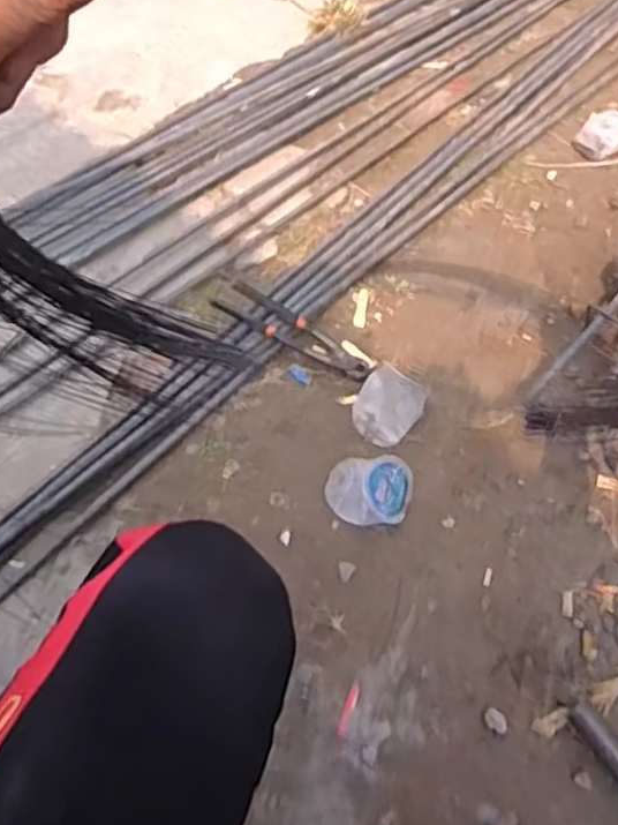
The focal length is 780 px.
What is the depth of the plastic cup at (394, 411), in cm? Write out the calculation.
Edge pixels: (407, 376), (365, 440)
Actual size: about 9.5 cm
Apparent size = sqrt((407 - 365)^2 + (440 - 376)^2) = 77 px
Distance = focal length * actual size / apparent size = 780 * 9.5 / 77 = 96.2 cm
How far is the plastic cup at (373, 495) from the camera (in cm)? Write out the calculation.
Edge pixels: (323, 491), (412, 491)
Actual size: about 10.2 cm
Apparent size = 412 - 323 = 89 px
Distance = focal length * actual size / apparent size = 780 * 10.2 / 89 = 89.4 cm
